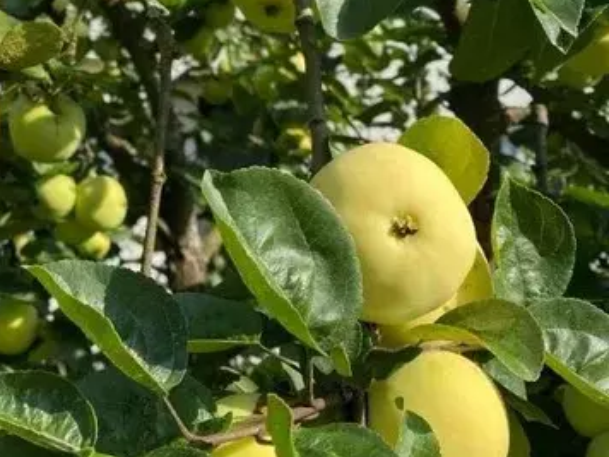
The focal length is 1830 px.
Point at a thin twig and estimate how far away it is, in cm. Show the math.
Pixel: (158, 142)
Edge pixels: (147, 276), (165, 23)
Size in pixels = √((165 - 147)² + (276 - 23)²) = 254 px
Physical size ≈ 12.6 cm
Depth = focal length × physical size / size in pixels = 1830 × 12.6 / 254 = 90.8 cm
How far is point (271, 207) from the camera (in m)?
0.713
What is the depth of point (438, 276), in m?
0.731
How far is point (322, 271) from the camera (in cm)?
71.0
